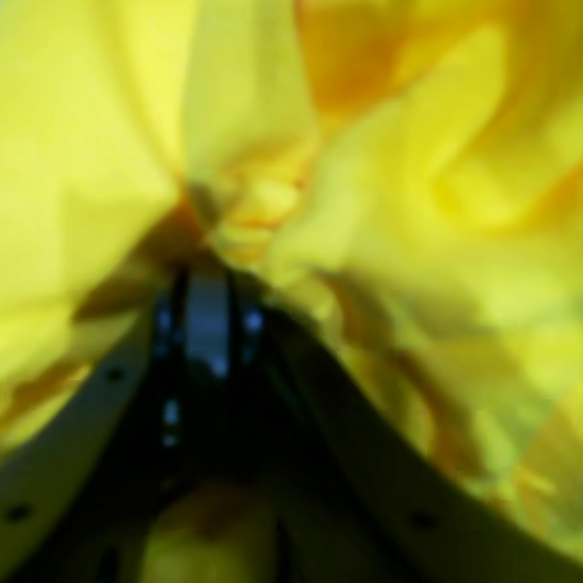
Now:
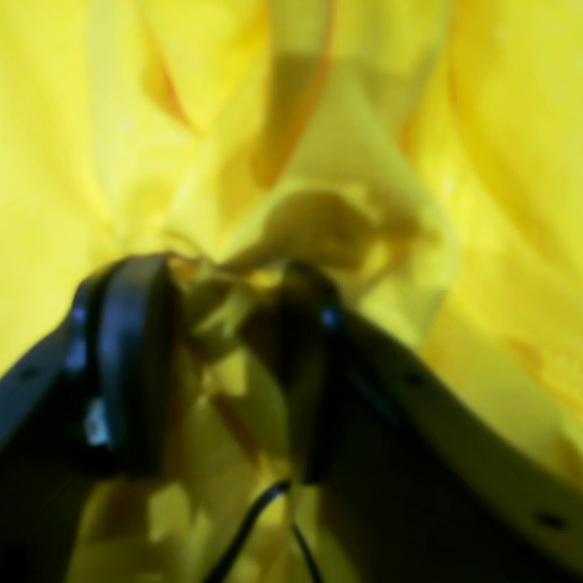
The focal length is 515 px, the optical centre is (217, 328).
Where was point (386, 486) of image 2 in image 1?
on the gripper
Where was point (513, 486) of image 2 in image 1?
on the gripper
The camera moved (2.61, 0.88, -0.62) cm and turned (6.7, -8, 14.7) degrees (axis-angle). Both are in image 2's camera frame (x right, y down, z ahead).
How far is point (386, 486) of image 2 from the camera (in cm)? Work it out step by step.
Same point in image 1: it moves with the camera, so can't triangulate
Estimated depth: about 7.6 cm
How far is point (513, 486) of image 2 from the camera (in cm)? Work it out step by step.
Same point in image 1: it moves with the camera, so can't triangulate
Estimated depth: about 6.0 cm
